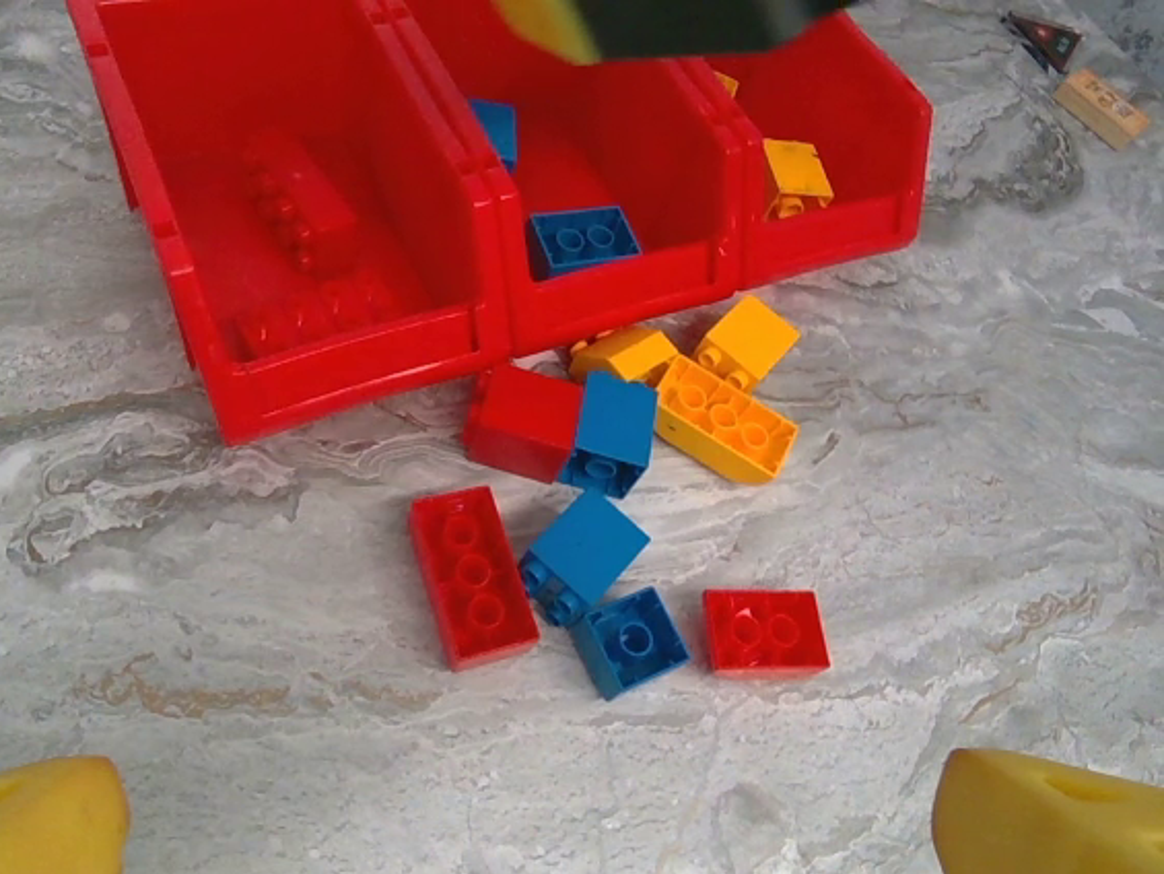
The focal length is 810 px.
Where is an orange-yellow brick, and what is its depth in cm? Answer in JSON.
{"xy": [707, 417], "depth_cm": 35.7}
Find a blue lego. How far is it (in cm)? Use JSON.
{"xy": [594, 541], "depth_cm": 30.5}
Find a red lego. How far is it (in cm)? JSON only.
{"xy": [460, 545], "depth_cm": 30.4}
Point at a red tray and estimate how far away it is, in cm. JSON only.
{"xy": [355, 87], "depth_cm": 37.2}
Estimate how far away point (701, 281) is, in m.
0.370
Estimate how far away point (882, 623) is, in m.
0.353
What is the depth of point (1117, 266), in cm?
49.7
